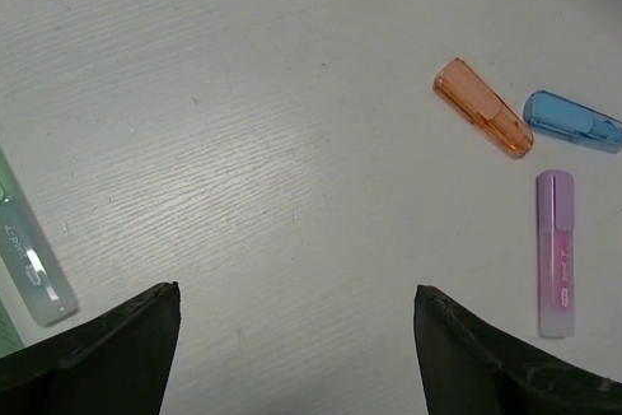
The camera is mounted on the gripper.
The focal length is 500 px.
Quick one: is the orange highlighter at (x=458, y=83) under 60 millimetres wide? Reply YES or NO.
YES.
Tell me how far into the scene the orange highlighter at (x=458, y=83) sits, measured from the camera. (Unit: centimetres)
About 34.8 centimetres from the camera.
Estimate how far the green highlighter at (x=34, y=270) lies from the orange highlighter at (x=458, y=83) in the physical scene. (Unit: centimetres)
About 29.7 centimetres, straight-line.
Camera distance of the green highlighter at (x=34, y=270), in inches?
About 11.1 inches from the camera.
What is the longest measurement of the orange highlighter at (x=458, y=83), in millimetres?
It's about 85 millimetres long.
